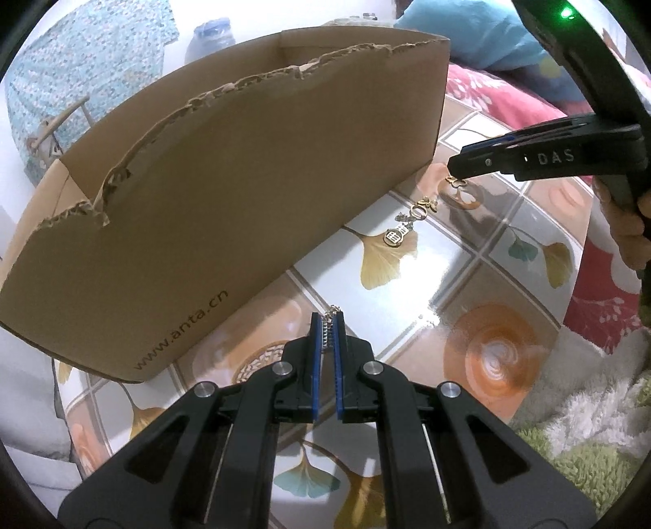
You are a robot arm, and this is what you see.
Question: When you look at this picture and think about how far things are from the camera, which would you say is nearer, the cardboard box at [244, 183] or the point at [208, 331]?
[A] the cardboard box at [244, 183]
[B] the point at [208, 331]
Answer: A

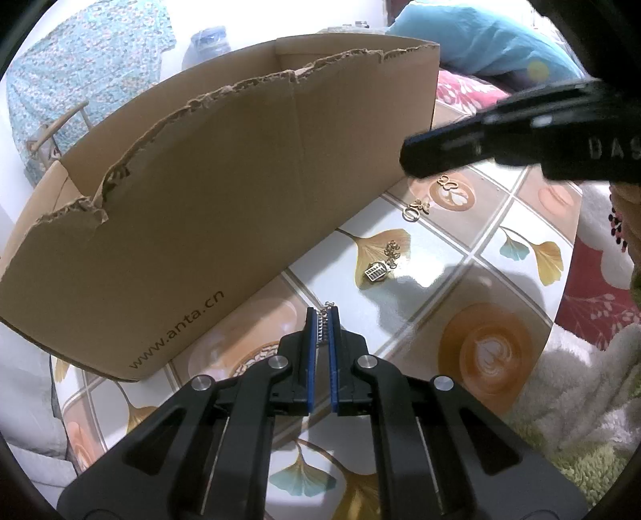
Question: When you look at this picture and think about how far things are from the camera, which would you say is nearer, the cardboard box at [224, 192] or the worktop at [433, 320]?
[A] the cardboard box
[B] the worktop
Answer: A

